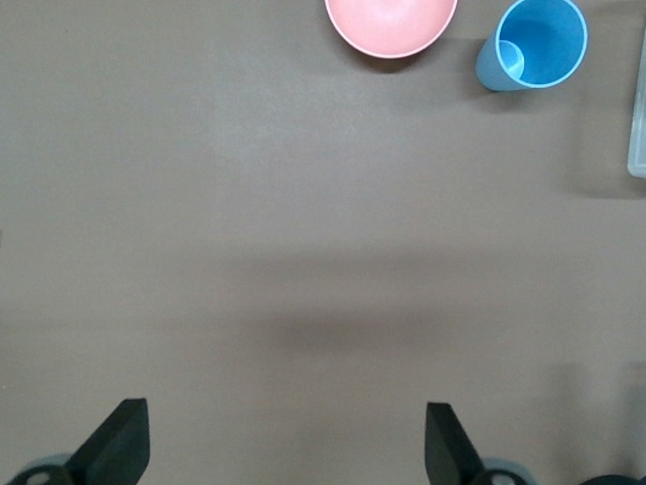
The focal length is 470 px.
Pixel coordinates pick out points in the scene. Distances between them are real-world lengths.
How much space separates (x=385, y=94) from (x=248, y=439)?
45.7cm

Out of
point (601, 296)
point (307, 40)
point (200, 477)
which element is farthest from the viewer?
point (200, 477)

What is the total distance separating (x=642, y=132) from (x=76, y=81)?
64.1 cm

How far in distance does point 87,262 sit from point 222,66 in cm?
28.5

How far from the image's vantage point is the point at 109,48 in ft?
1.74

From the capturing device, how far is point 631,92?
20.85 inches

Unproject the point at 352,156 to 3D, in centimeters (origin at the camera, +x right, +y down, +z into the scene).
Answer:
(3.5, -9.9, 54.5)

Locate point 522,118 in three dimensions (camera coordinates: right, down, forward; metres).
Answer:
(0.228, -0.141, 0.536)

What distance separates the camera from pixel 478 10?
518 mm

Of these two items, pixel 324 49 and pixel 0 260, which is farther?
pixel 0 260

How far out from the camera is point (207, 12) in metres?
0.52

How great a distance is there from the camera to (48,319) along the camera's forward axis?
0.58m

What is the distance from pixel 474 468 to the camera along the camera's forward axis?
0.11 meters

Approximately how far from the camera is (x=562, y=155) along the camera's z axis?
54.2 cm

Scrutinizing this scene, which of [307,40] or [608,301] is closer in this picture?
[307,40]

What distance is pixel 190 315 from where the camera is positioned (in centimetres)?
57.7

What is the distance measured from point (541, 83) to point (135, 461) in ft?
1.55

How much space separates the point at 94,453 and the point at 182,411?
522mm

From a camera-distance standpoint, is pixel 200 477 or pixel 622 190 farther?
pixel 200 477

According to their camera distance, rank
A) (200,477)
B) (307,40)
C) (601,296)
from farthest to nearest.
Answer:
(200,477) → (601,296) → (307,40)

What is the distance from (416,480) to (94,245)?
19.76 inches

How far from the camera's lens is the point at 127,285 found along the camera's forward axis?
573 mm

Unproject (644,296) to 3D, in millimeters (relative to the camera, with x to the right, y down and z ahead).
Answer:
(389, 66, 566)
